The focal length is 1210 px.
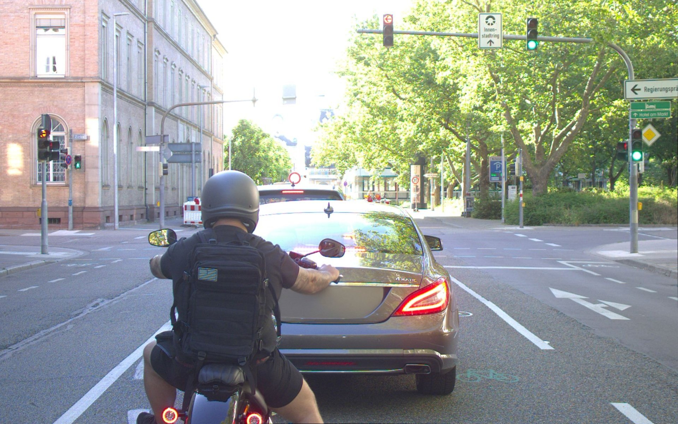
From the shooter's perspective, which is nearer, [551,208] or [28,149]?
[28,149]

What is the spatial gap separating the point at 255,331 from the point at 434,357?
3212 mm

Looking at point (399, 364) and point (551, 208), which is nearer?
point (399, 364)

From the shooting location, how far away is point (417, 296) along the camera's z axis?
7.99 meters

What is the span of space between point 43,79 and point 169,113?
14835mm

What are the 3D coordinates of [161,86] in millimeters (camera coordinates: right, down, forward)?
(-8778, -6032, 60677)

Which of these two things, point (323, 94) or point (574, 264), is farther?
point (323, 94)

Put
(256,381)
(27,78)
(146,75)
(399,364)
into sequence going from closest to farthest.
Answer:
1. (256,381)
2. (399,364)
3. (27,78)
4. (146,75)

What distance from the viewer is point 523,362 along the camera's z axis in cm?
1078

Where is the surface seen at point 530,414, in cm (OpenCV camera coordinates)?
(134, 142, 836)

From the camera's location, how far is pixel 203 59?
78.1 meters

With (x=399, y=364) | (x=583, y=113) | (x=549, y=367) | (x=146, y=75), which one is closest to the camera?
(x=399, y=364)

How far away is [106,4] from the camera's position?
48.2m

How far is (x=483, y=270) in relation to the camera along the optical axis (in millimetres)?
24067

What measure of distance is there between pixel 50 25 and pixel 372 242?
42.0 meters

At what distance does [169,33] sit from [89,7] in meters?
14.8

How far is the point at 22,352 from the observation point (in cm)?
1196

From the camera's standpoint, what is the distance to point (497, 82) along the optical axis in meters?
55.7

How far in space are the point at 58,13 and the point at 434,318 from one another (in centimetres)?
4284

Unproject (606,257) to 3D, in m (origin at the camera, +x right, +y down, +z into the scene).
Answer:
(6.57, 1.21, 29.44)

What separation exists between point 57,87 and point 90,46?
6.85ft

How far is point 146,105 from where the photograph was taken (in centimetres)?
5740

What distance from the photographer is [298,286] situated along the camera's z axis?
522cm
